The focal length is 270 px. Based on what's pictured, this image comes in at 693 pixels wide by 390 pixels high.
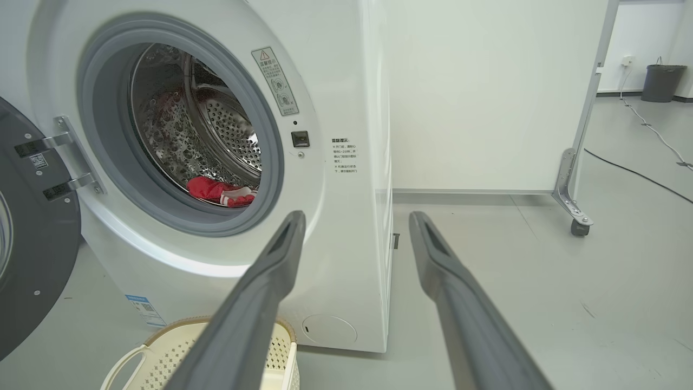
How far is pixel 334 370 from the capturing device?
489 mm

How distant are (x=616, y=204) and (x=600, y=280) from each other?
16.78 inches

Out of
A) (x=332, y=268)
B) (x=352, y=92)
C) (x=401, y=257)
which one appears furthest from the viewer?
(x=401, y=257)

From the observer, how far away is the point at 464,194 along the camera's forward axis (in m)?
1.00

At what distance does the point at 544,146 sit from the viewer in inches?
30.45

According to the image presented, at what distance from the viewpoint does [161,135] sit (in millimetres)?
569

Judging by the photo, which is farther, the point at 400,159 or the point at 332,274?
the point at 400,159

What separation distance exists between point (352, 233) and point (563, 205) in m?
0.78

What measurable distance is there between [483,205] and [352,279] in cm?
72.3

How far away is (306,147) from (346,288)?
0.23 metres

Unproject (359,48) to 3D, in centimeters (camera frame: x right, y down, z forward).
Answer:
(1.4, -13.6, 25.0)

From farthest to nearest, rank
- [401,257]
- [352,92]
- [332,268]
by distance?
[401,257]
[332,268]
[352,92]

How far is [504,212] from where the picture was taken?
878mm

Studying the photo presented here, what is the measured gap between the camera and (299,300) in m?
0.45

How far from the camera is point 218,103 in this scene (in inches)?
26.01

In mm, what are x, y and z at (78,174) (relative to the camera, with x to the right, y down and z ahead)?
(-408, -29, 394)

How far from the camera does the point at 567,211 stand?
2.508 feet

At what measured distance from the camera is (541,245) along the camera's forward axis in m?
0.72

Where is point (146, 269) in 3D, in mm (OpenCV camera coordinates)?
(-360, 140, 477)

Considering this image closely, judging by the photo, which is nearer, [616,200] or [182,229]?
[182,229]

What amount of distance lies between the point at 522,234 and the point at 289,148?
2.485 feet

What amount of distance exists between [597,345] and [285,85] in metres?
0.69

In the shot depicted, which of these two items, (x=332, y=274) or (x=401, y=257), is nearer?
(x=332, y=274)
